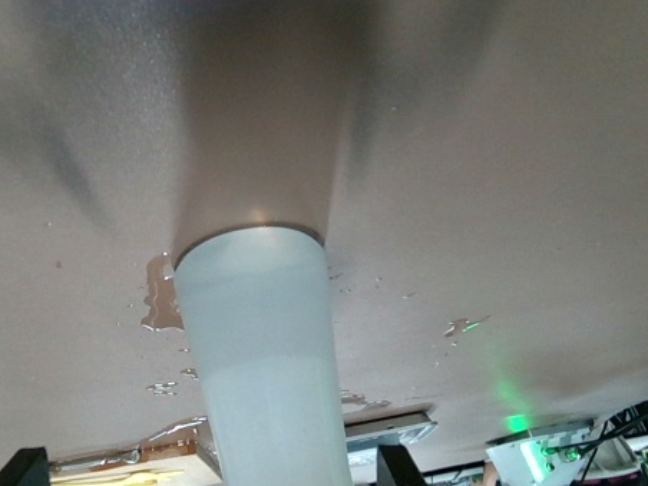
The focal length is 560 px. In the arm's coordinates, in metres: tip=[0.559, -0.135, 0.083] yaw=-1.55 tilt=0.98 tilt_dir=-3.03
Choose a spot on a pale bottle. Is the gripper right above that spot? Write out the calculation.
Pale bottle: pixel (260, 377)
Going straight down, the gripper lands at: (186, 195)
Error right in the picture ~ 0.018 m
Error up in the picture ~ -0.035 m
Picture right, in the arm's axes = (cos(yaw), sin(yaw)) = (cos(-1.55), sin(-1.55)) = (0.021, -1.000)
Picture up, in the arm's axes = (-sin(yaw), cos(yaw)) = (1.000, 0.021)
Move = error right * picture right + error up * picture up = 0.018 * (0.021, -1.000) + (-0.035) * (1.000, 0.021) = (-0.035, -0.019) m
Target = tip + move = (0.559, -0.135) + (-0.035, -0.019) = (0.524, -0.154) m
Length of the move = sqrt((-0.035)**2 + (-0.019)**2) = 0.040 m
Lined up (within 0.02 m)? 0.040 >= 0.02, so no
